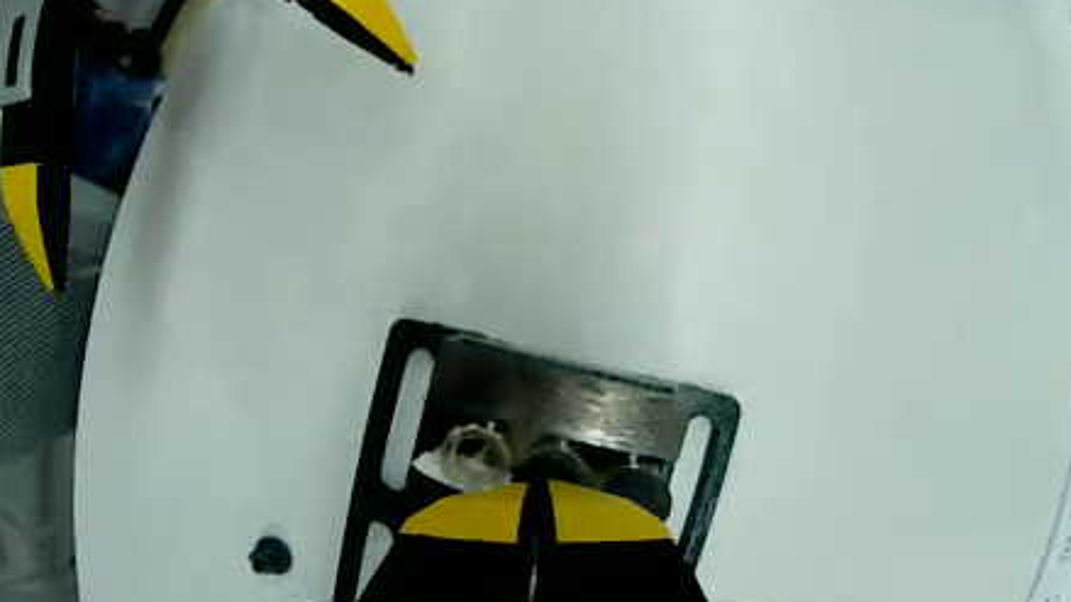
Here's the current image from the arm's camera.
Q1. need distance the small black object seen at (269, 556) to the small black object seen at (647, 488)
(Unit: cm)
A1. 16.3 cm

